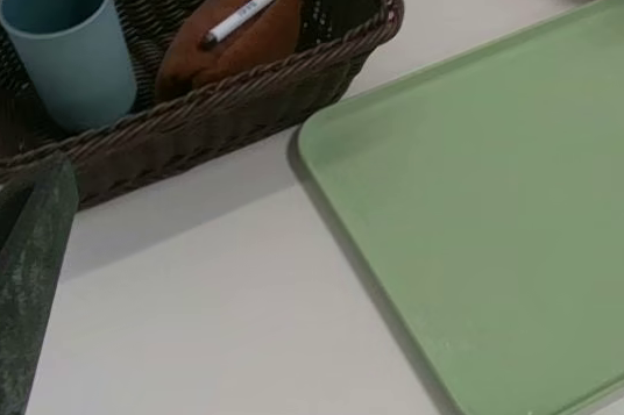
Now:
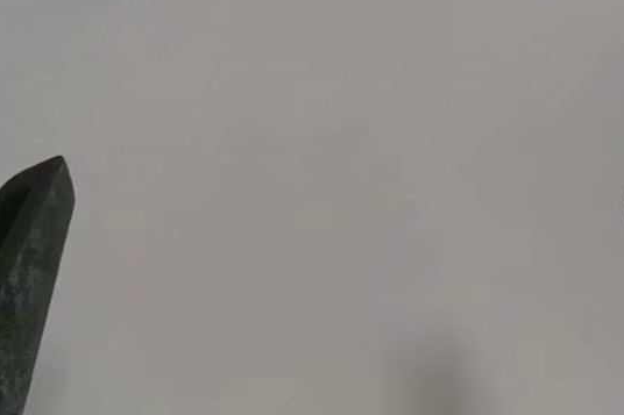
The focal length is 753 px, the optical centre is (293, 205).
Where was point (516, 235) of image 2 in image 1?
out of view
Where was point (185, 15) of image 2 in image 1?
out of view
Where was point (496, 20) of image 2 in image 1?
out of view
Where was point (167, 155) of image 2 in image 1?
out of view
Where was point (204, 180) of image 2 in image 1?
out of view
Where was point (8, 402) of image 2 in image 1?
on the gripper
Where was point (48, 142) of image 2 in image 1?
out of view
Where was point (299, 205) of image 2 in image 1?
out of view
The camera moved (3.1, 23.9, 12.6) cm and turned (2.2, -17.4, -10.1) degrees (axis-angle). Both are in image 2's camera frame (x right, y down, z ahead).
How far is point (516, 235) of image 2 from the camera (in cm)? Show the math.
In image 1: out of view, so can't triangulate
Estimated depth ≈ 21.2 cm
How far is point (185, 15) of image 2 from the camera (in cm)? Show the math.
In image 1: out of view, so can't triangulate
Estimated depth ≈ 31.2 cm
